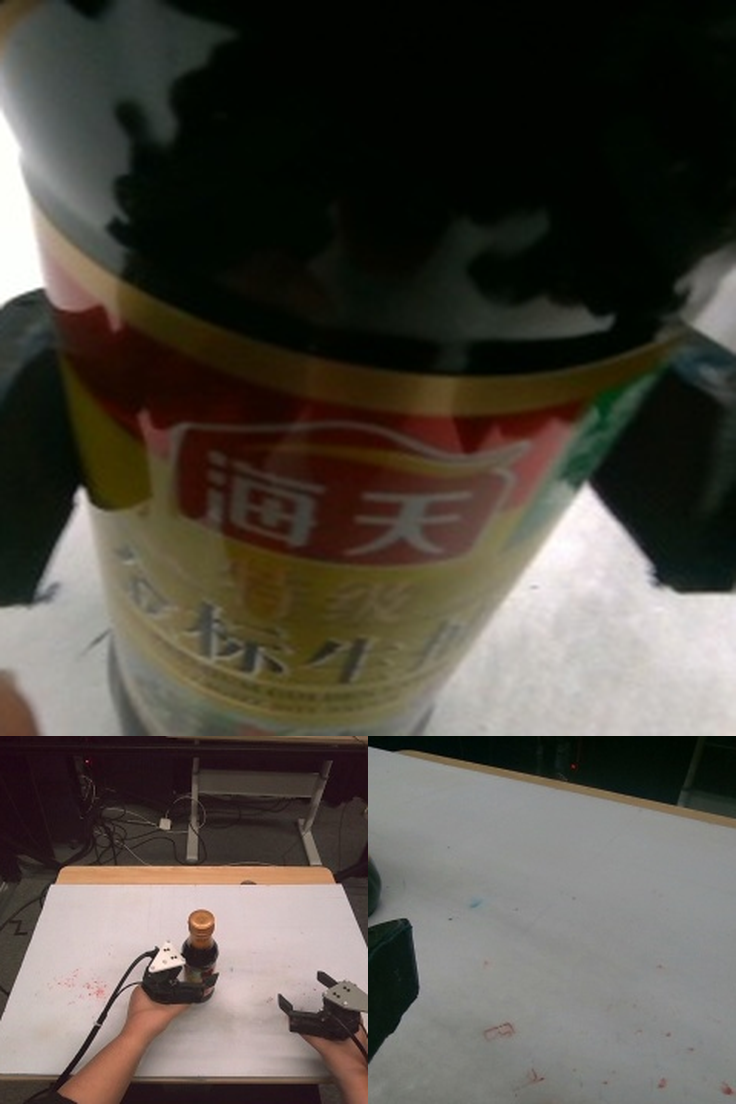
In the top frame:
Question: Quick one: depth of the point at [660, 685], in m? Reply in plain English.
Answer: Approximately 0.22 m.

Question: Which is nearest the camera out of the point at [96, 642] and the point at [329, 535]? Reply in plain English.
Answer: The point at [329, 535] is nearer the lens.

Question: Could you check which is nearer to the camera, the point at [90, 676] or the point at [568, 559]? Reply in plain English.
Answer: It's the point at [90, 676].

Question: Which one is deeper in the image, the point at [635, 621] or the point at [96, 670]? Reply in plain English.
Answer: That's the point at [635, 621].

